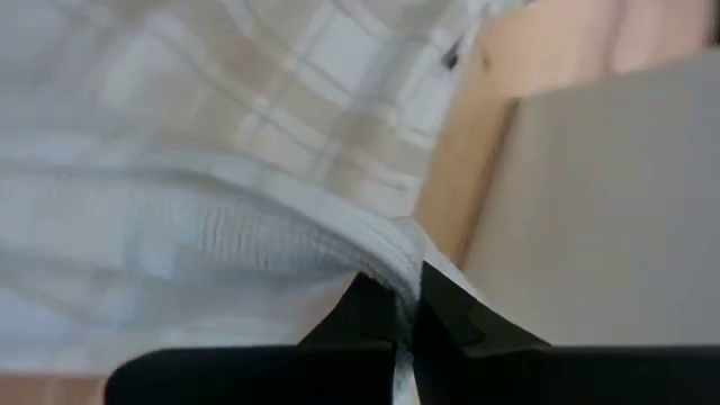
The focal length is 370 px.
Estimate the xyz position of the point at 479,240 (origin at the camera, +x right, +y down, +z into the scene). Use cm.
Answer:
(8.6, 2.6, 26.3)

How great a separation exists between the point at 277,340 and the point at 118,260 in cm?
8.3

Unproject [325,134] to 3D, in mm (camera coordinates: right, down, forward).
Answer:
(-20, -40, 209)

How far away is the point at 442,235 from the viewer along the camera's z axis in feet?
0.843

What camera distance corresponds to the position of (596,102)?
22.9 cm

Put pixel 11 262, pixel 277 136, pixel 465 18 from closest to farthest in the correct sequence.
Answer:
pixel 11 262, pixel 277 136, pixel 465 18

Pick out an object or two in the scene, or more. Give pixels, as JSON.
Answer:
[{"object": "cloth", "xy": [225, 225]}]

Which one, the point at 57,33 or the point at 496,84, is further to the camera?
the point at 496,84

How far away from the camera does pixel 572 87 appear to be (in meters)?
0.247

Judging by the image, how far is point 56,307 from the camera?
0.152 m

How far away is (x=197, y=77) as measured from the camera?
0.575ft

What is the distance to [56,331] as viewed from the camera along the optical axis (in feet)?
0.502

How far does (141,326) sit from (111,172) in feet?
0.234

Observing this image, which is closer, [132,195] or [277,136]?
[132,195]

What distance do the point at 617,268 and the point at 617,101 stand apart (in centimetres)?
10.2

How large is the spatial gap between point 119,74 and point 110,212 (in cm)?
6.1

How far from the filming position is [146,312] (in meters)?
0.167

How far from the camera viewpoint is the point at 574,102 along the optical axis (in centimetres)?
24.1
